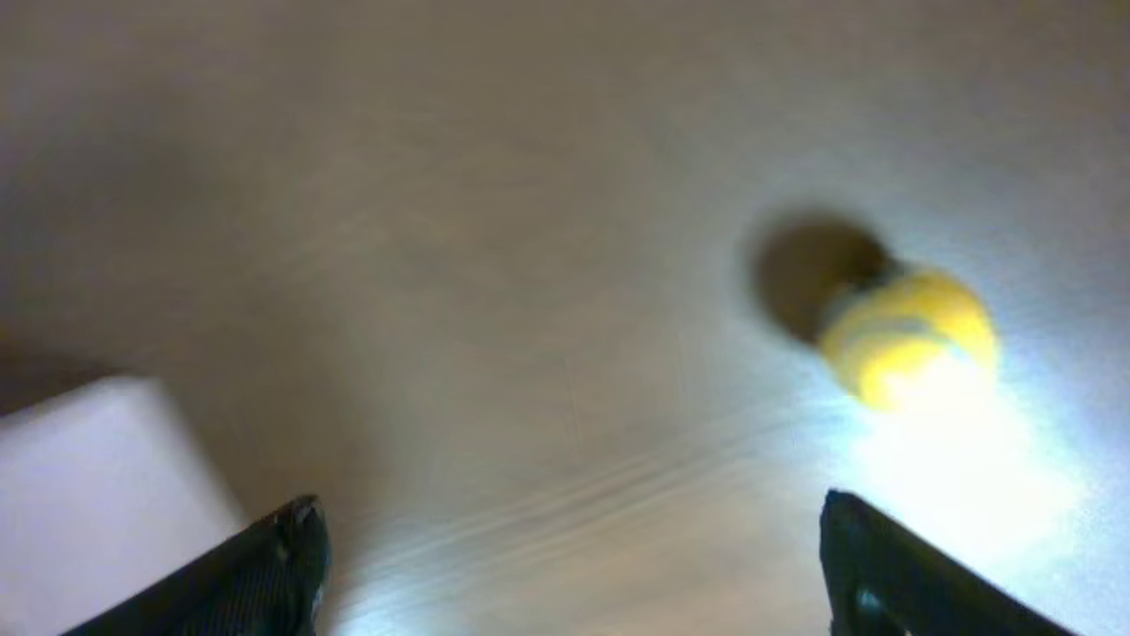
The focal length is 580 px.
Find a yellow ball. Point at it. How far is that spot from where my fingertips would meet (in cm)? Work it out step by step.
Where the fingertips would meet: at (558, 526), depth ≈ 9.5 cm
Yellow ball: at (908, 336), depth ≈ 20.3 cm
Ahead = object depth - fingertip depth = 20.3 - 9.5 = 10.8 cm
Right of the fingertips ≈ 12.4 cm
Down from the fingertips ≈ -2.7 cm
Distance = sqrt(ahead^2 + right^2 + down^2) = sqrt(10.8^2 + 12.4^2 + (-2.7)^2) = 16.7 cm
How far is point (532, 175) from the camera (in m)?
0.235
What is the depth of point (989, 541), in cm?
29.0
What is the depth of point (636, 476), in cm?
27.9
